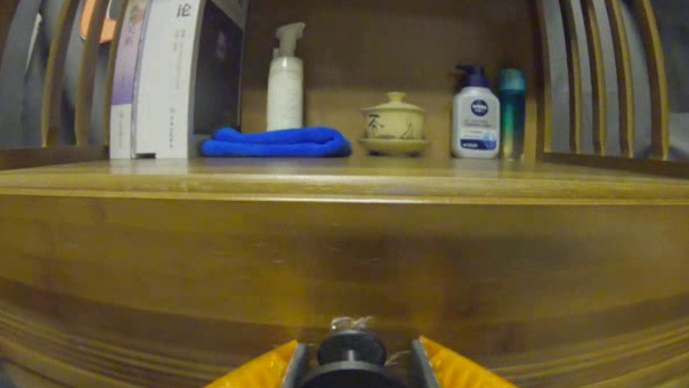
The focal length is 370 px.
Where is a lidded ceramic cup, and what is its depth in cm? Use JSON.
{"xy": [395, 122], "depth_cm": 45.6}
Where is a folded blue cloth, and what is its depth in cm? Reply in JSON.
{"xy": [275, 143], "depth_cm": 38.6}
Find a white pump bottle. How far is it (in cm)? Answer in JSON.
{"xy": [475, 114], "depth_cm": 47.1}
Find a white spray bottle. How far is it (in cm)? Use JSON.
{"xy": [285, 80], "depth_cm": 46.5}
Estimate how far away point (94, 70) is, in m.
0.297
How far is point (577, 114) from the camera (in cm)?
38.0
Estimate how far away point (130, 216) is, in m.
0.145
